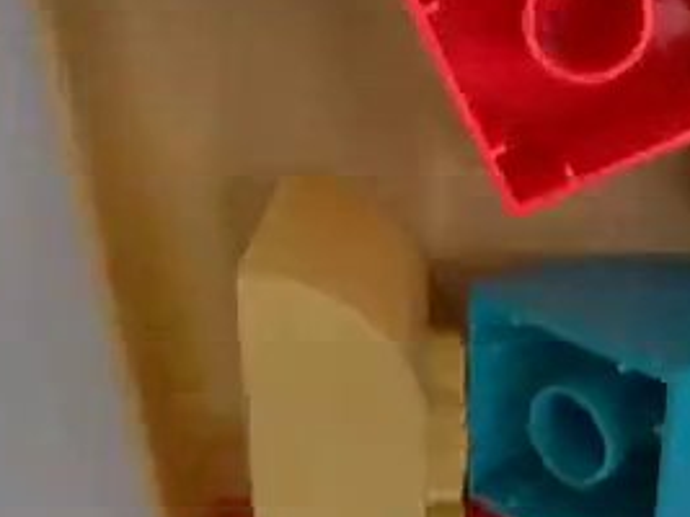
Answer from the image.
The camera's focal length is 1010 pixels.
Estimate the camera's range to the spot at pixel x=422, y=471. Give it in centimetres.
12.2 cm.
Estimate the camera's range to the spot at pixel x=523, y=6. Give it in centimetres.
10.7 cm.
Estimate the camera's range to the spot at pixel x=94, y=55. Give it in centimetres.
13.4 cm.
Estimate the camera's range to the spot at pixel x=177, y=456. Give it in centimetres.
15.7 cm.
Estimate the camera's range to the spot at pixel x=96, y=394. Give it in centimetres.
16.2 cm.
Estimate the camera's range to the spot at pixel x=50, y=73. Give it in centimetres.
13.5 cm.
